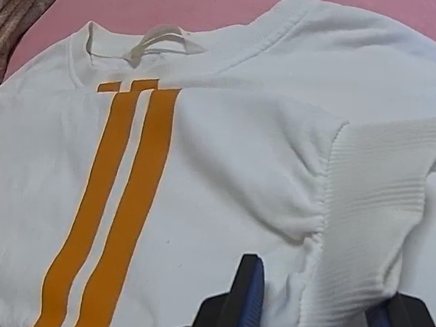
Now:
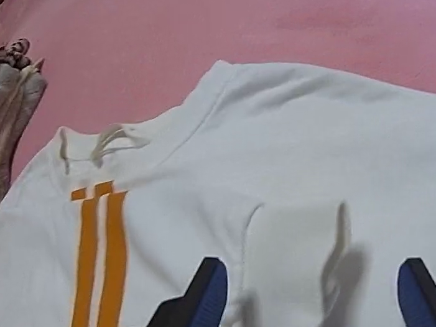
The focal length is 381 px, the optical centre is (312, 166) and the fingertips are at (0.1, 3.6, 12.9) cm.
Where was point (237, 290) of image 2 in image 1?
[319, 202]
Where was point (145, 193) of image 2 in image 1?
[205, 93]
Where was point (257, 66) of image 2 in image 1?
[339, 6]
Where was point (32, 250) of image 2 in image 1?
[35, 141]
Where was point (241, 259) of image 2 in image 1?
[325, 171]
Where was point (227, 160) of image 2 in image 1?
[299, 83]
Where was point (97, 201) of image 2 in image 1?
[137, 95]
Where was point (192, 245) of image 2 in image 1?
[261, 154]
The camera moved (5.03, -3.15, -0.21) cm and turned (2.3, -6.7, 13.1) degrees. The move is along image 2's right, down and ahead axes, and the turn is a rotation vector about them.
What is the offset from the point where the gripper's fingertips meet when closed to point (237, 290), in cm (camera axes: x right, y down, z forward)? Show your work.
In image 1: (319, 202)
Lens distortion: small
With the camera's turn undone = (319, 202) rotated by (-2.3, 6.7, -13.1) degrees = (374, 210)
Disparity in x = 374 − 237 = 137 px
Pixels from centre = 374 − 312 = 62 px
Depth = (focal length × move right − pixels from centre × move ahead) / disparity = (381 × 5.03 − 62 × (-0.21)) / 137 = (1916.43 − (-13.02)) / 137 = 1929.45 / 137 = 14.1 cm
Right of the camera ≈ -2.9 cm
Down from the camera ≈ 4.8 cm
From the fingertips = (right, down, depth) − fingertips = (-2.9, 4.8, 14.1) − (0.1, 3.6, 12.9) = (-3.0, 1.2, 1.2) cm
Between the fingers? maybe
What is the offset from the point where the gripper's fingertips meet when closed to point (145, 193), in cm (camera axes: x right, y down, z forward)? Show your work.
In image 1: (205, 93)
Lens distortion: too large to triangulate
Estimated depth ≈ 19.3 cm
Right of the camera ≈ -9.1 cm
Down from the camera ≈ 1.5 cm
From the fingertips = (right, down, depth) − fingertips = (-9.1, 1.5, 19.3) − (0.1, 3.6, 12.9) = (-9.2, -2.1, 6.4) cm
Between the fingers? no
